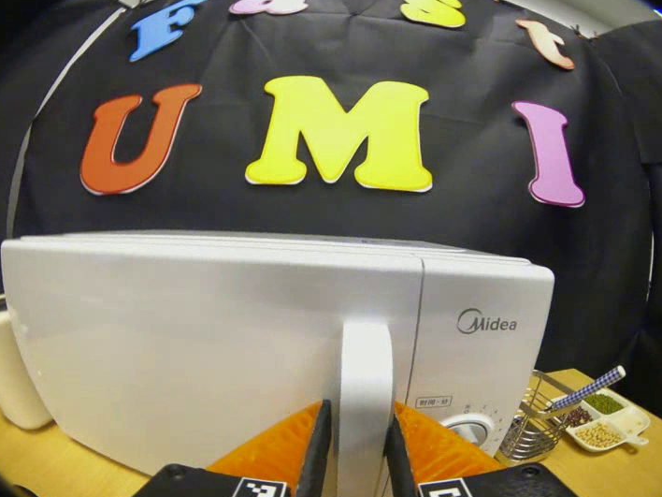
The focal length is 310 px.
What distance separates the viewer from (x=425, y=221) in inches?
20.21

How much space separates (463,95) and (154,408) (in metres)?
0.744

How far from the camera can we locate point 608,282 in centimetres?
50.1

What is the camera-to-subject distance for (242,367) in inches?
4.80

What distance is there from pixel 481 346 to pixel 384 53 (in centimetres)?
71.0

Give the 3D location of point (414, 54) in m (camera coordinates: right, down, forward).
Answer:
(0.176, -0.525, 0.544)

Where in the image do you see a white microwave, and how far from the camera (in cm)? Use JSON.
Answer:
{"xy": [215, 346], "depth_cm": 12.2}

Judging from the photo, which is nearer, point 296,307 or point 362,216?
point 296,307

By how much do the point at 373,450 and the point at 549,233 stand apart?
0.618 m

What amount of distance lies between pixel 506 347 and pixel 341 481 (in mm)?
104

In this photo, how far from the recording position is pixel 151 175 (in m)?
0.517

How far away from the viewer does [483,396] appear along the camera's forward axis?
116mm

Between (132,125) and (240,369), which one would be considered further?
(132,125)

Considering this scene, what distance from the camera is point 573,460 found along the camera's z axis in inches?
6.18

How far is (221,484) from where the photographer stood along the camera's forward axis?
55mm

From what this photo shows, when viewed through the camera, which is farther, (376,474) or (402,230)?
(402,230)

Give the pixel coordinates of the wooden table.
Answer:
(48, 477)

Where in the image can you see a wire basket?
(537, 416)

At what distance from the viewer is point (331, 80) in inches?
21.30

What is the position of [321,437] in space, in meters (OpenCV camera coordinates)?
(-0.006, 0.082, 0.094)
